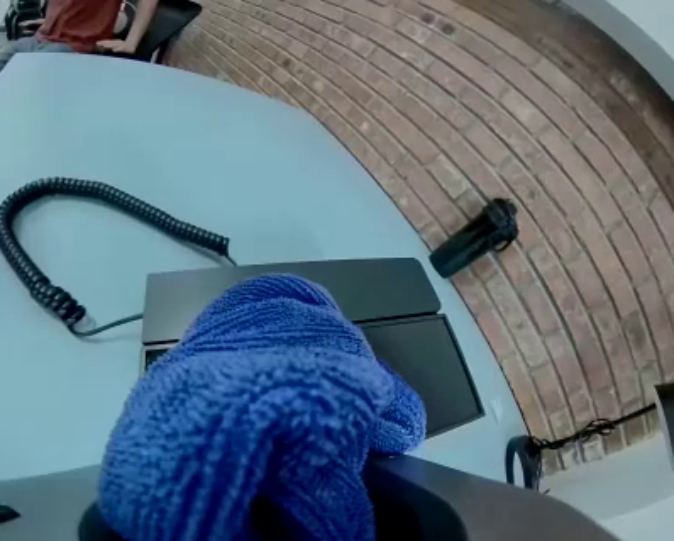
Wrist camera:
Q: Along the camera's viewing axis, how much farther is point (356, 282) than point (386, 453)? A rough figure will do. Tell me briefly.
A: Close to 4 in.
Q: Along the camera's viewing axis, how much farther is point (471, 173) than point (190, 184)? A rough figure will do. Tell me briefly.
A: Close to 14 in.
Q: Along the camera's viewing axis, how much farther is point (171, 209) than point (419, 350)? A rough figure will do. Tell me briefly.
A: Close to 2 in.
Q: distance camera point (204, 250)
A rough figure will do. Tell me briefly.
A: Roughly 8 in from the viewpoint.
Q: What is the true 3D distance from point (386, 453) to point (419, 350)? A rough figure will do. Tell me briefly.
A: Approximately 3 in.
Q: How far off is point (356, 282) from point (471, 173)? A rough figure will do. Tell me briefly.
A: About 22 in.
